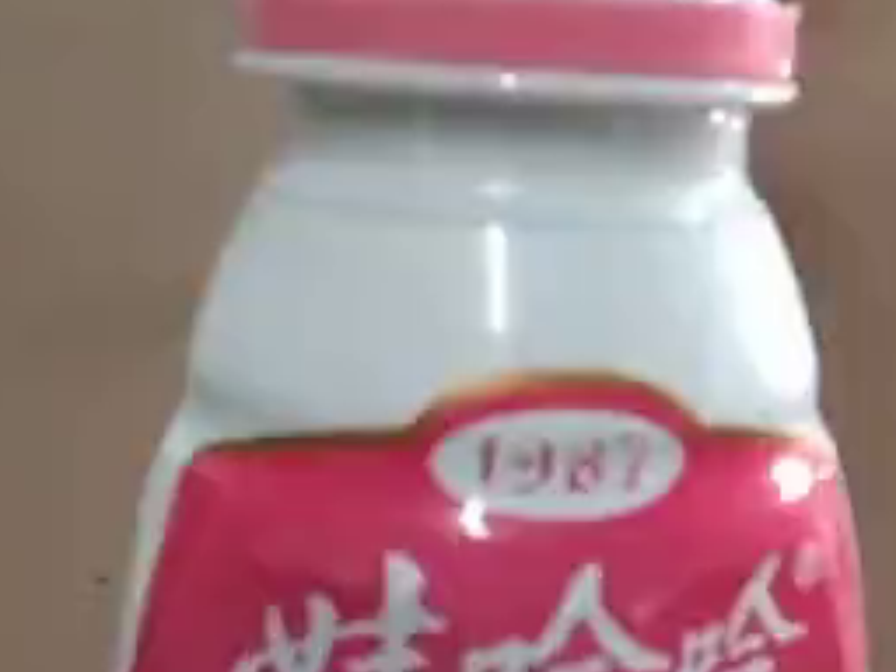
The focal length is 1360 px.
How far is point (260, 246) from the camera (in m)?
0.088
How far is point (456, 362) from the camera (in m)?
0.082
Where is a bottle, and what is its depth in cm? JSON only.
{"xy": [488, 617], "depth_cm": 7.8}
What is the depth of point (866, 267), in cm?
66.8
